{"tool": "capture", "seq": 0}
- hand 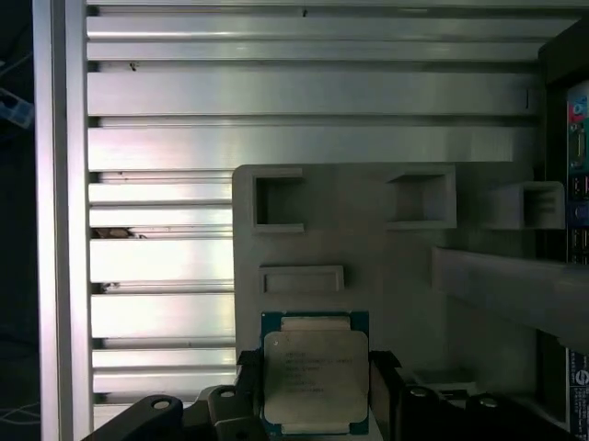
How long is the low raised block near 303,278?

About 6 centimeters.

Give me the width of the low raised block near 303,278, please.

About 2 centimeters.

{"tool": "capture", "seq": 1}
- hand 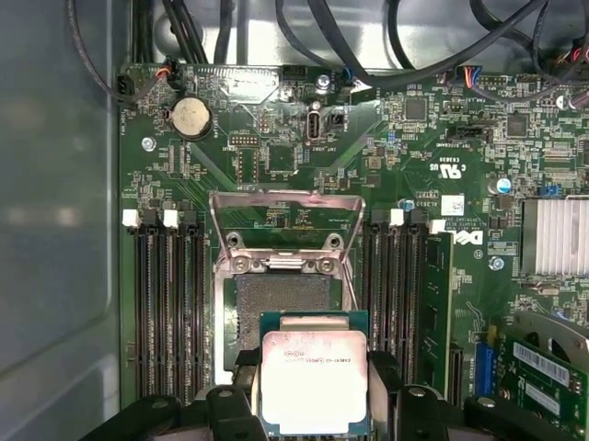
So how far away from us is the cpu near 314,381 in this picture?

About 14 centimeters.

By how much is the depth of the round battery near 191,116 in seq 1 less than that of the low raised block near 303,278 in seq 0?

5 centimeters.

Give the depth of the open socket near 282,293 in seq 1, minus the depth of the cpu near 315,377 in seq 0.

6 centimeters.

